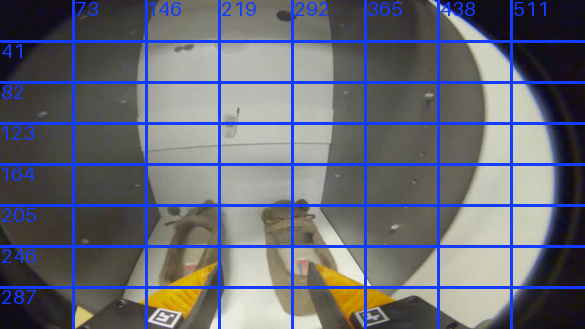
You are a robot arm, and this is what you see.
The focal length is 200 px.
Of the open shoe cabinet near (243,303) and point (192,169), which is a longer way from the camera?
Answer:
Point (192,169) is the farther one.
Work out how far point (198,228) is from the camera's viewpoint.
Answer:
Estimated at 23.7cm.
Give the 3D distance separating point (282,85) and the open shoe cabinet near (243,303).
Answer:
approx 37.2cm
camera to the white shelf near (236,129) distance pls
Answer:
Looks like 32.0cm.
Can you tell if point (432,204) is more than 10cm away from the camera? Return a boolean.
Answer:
true
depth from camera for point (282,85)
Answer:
That's 31.2cm.
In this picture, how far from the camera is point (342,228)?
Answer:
Approximately 30.5cm.
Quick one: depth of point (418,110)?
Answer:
Approximately 15.4cm.
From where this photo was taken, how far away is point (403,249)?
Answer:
16.5cm from the camera.
